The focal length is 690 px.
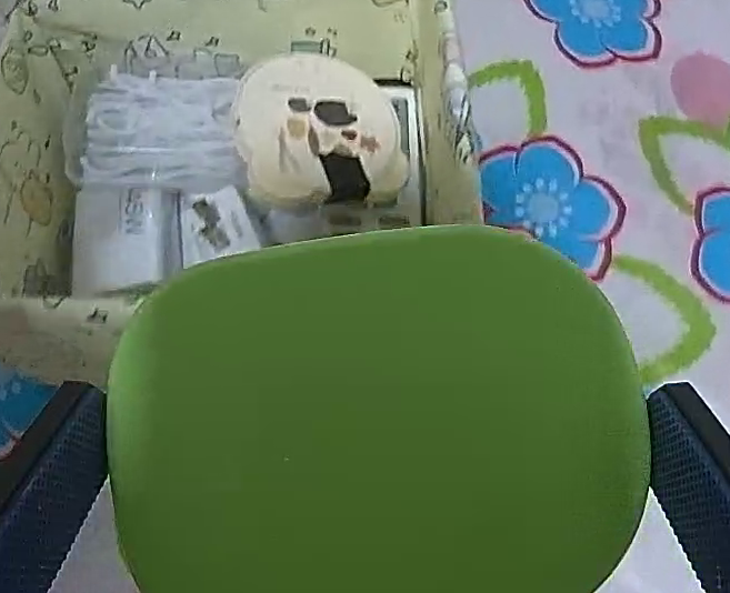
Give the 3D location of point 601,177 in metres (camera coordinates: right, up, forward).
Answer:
(0.117, 0.057, 0.319)

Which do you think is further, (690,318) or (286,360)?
(690,318)

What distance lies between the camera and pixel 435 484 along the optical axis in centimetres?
10.5

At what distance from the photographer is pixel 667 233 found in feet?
0.999

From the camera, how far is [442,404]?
10.7cm

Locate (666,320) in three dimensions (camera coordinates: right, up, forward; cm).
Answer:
(13.5, -1.4, 28.9)

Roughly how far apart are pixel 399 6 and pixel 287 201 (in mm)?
101

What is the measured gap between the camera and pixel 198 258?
10.39 inches

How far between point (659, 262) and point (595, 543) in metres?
0.226

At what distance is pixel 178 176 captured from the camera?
11.40 inches

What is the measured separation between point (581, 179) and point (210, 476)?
0.265 metres

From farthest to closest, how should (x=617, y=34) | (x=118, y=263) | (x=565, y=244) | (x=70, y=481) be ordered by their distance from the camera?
(x=617, y=34) > (x=565, y=244) > (x=118, y=263) > (x=70, y=481)

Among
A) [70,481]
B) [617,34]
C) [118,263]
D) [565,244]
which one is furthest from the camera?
[617,34]

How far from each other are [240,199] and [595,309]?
0.615 feet

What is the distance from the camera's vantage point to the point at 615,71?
1.125ft

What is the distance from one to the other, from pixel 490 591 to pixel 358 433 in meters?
0.034

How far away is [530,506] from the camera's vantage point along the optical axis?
0.343 feet

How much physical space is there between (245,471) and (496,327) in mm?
46

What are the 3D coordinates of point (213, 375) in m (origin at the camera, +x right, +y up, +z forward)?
(-0.024, -0.013, 0.109)

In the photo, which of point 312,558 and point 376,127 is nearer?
point 312,558

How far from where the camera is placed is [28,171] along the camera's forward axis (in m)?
0.271

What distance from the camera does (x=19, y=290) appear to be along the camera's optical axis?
0.263 metres
